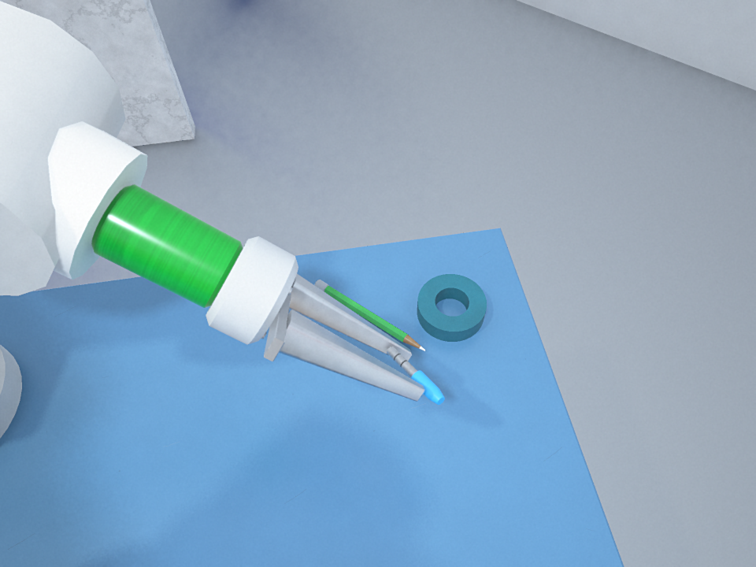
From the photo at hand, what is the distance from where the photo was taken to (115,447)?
0.481 metres

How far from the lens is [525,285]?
5.419ft

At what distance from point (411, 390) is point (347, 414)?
0.157m

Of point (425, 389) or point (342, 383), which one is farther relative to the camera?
point (342, 383)

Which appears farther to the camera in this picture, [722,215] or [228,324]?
[722,215]

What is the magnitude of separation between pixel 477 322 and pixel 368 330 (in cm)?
15.8

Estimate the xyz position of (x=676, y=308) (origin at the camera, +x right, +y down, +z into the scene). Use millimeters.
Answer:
(837, 69, 1596)

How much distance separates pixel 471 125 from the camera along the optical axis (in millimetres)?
2055

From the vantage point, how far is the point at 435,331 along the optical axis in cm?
52.4

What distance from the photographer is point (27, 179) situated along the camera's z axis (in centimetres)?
27.3

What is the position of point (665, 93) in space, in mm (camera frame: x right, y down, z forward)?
(1078, -712, 2134)

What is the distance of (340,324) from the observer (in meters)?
0.392

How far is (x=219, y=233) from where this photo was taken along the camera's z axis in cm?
33.8

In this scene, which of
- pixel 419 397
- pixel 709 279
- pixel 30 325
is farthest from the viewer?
pixel 709 279

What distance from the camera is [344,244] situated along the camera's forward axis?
1754mm

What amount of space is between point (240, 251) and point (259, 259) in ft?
0.060

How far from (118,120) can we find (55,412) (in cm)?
28.7
